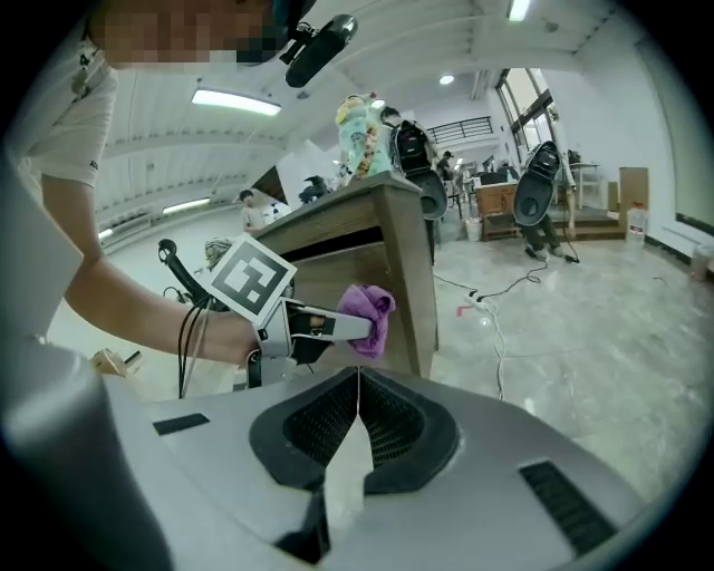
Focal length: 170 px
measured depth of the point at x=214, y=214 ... 12.8 feet
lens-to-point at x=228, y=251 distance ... 0.4 feet
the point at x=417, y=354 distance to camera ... 1.0 feet
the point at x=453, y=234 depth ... 8.1 feet
